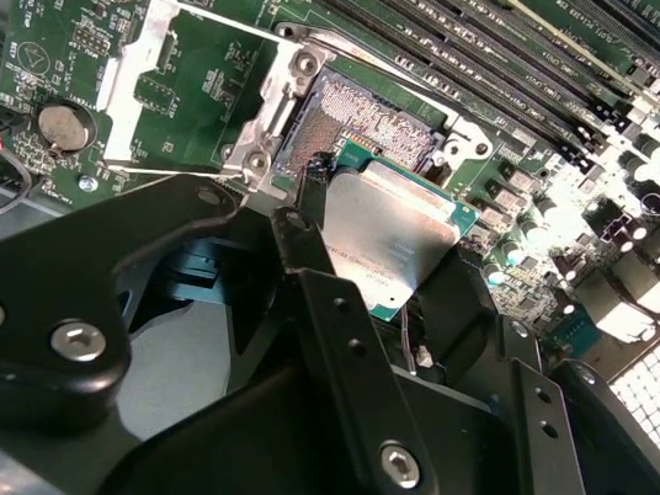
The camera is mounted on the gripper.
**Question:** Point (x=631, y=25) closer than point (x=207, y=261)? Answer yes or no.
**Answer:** No.

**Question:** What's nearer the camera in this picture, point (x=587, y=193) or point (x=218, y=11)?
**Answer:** Point (x=218, y=11).

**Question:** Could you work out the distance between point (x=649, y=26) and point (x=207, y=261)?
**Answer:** 7 inches.

